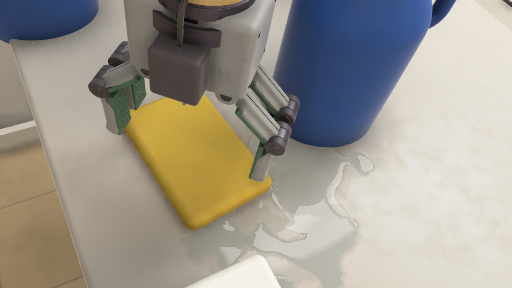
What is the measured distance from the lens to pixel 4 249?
4.077ft

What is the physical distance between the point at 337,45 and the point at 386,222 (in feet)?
0.56

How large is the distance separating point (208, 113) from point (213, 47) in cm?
18.0

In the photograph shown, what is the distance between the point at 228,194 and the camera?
1.217ft

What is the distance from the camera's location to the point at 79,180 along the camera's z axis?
0.37 m

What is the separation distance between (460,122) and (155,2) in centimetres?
39.0

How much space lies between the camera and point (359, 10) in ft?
1.04

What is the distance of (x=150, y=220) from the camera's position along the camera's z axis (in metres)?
0.36

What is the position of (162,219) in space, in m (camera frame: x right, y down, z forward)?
(-0.080, 0.064, 0.361)

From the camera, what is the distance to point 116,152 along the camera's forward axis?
393 millimetres

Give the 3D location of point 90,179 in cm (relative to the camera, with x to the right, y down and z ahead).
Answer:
(-14.6, 3.1, 37.3)

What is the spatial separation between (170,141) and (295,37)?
14.8 cm

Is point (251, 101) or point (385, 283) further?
point (385, 283)

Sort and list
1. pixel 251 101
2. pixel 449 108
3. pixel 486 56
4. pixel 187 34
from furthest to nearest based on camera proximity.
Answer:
pixel 486 56 → pixel 449 108 → pixel 251 101 → pixel 187 34

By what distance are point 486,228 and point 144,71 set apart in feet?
1.14

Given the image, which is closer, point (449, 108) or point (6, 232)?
point (449, 108)

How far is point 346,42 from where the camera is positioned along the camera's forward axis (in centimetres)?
32.8

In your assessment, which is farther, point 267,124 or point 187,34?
point 267,124

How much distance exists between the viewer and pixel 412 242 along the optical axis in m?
0.39

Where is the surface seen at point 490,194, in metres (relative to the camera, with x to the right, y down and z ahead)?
(0.239, 0.052, 0.432)

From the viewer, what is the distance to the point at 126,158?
39.1 centimetres

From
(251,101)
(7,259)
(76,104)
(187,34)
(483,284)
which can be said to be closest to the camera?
(187,34)

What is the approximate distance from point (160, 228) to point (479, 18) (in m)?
0.55
